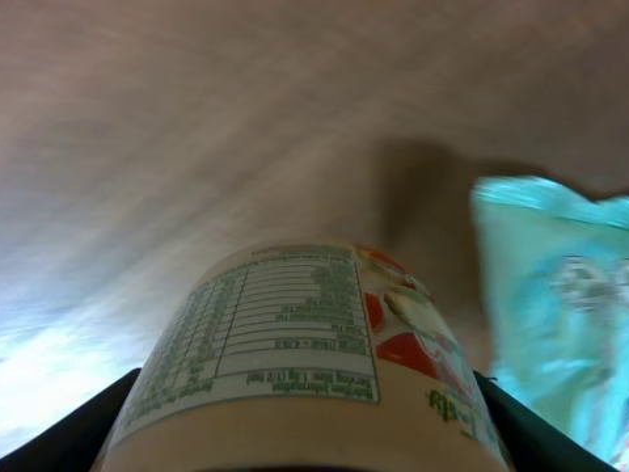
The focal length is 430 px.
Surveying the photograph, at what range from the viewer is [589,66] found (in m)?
0.146

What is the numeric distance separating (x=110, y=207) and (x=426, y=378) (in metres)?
0.130

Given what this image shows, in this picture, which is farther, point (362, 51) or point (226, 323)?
point (362, 51)

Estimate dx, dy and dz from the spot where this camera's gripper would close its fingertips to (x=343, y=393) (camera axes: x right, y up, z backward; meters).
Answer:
(0.006, 0.014, 0.039)

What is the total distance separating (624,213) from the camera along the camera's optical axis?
0.487 feet

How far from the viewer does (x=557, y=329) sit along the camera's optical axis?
0.494 feet

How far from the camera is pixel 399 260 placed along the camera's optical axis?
15.3 centimetres

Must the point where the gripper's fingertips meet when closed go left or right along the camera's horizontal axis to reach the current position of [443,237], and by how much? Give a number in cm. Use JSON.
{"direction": "right", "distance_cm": 4.8}

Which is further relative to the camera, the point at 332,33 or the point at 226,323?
the point at 332,33

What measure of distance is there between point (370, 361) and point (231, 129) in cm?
10.9

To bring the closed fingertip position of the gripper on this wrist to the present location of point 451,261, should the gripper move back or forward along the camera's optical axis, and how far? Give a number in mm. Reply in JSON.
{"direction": "forward", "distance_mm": 59}

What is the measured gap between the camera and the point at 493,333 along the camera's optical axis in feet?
0.519

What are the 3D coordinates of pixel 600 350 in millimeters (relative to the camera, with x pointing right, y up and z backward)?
(100, -40, -149)

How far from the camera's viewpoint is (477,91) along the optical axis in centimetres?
14.6

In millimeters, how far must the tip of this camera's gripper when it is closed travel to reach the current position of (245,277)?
32

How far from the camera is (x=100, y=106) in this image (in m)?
0.147

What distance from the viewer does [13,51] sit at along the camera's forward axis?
14.4 centimetres

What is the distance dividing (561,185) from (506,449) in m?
0.111

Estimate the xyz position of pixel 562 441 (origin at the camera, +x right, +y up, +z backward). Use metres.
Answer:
(0.037, -0.031, -0.064)

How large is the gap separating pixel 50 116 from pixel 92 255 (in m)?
0.051

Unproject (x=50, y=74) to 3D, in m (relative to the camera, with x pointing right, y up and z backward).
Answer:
(-0.092, 0.057, -0.145)

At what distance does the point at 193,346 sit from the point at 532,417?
5.7 centimetres

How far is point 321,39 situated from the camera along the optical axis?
0.473 feet

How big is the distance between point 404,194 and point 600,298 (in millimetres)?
76
